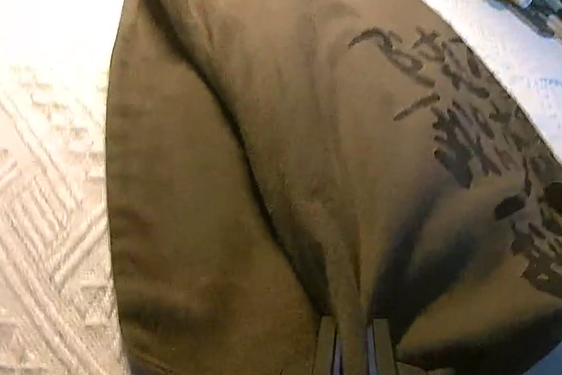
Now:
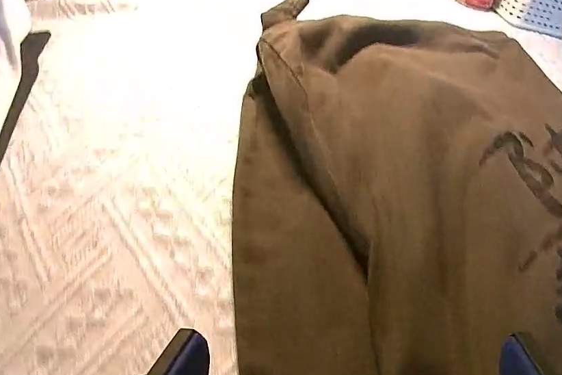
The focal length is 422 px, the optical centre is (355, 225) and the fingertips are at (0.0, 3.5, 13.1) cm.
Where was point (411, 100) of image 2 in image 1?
out of view
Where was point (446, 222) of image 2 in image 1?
[316, 81]
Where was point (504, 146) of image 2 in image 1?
[373, 38]
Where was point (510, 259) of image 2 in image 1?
[383, 111]
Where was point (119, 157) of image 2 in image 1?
[5, 44]
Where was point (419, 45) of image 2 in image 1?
out of view
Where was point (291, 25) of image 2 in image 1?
out of view
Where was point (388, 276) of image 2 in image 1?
[261, 116]
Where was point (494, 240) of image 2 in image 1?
[366, 97]
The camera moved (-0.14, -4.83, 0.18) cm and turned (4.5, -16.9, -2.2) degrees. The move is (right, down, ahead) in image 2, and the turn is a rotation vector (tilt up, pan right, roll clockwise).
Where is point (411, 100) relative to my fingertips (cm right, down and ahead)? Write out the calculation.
Match in image 1: out of view, so can't triangulate
Depth ≈ 22.5 cm
Right of the camera ≈ 3.1 cm
Down from the camera ≈ -6.9 cm
From the fingertips = (right, down, depth) - fingertips = (3.1, -6.9, 22.5) - (0.0, 3.5, 13.1) = (3.1, -10.4, 9.4) cm
Between the fingers? no
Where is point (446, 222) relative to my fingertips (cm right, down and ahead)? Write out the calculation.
Match in image 1: (316, 81)
Lens distortion: small
Without the rotation = (316, 81) rotated by (-4.5, 16.9, 2.2) degrees = (446, 116)
Parallax in y = 116 - 222 = -106 px
Pixels from centre = 116 - 225 = -109 px
Depth = (focal length × move down - pixels from centre × move ahead) / parallax = (422 × (-4.83) - (-109) × 0.18) / (-106) = (-2038.26 - (-19.62)) / (-106) = -2018.64 / (-106) = 19.0 cm
Right of the camera = (x - centre x) × depth / focal length = (446 - 355) × 19.0 / 422 = 4.1 cm
Down from the camera = (y - centre y) × depth / focal length = (222 - 225) × 19.0 / 422 = -0.1 cm
From the fingertips = (right, down, depth) - fingertips = (4.1, -0.1, 19.0) - (0.0, 3.5, 13.1) = (4.1, -3.6, 5.9) cm
Between the fingers? no
